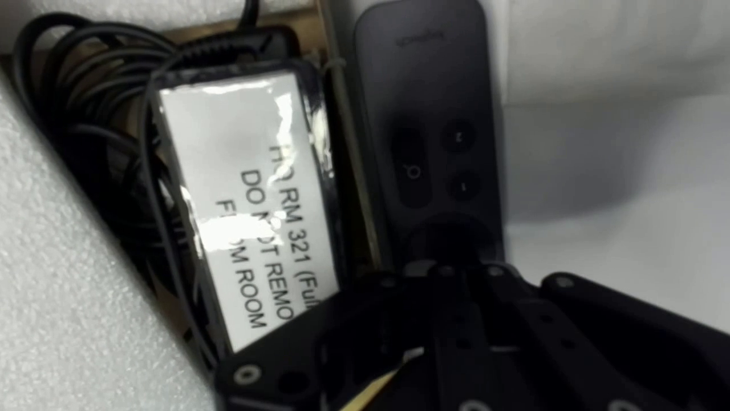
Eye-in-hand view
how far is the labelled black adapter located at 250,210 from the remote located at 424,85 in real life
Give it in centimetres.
approx. 7.6 centimetres
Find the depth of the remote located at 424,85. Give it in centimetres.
approx. 14.9 centimetres
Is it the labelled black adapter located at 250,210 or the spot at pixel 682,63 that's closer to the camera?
the labelled black adapter located at 250,210
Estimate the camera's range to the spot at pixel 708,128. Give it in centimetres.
approx. 15.7 centimetres
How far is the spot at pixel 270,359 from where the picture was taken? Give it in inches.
approx. 3.5 inches
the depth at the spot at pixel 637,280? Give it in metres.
approx. 0.182 metres
